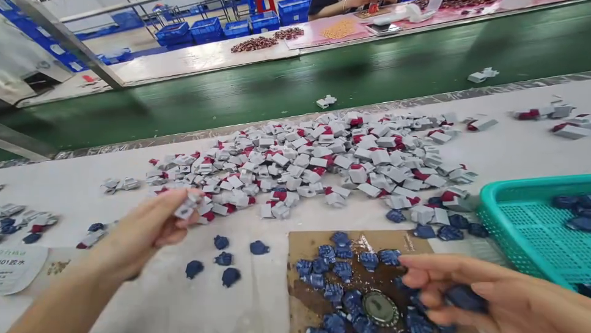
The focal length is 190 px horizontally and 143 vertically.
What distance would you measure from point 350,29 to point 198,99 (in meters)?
0.67

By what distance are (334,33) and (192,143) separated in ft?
2.50

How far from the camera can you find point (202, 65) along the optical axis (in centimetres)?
67.1

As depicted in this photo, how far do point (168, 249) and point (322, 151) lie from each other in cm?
27.9

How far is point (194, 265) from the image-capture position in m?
0.24

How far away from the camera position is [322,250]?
0.776 feet

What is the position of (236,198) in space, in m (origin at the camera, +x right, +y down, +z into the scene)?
(-0.082, 0.059, 0.261)

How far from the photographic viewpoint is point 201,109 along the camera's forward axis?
1.757 ft

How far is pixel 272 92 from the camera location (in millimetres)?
560

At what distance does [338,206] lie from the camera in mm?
267

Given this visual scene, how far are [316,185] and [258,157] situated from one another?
9.9 cm

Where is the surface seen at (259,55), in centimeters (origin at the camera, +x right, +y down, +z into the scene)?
(-12.8, -53.5, 65.1)

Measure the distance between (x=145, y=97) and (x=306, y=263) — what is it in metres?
0.77

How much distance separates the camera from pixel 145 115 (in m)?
0.55

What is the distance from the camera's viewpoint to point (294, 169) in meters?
0.29

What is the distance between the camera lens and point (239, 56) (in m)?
0.68

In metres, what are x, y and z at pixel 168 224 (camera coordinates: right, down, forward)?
(-0.128, 0.077, 0.185)

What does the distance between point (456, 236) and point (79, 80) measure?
1.44 metres
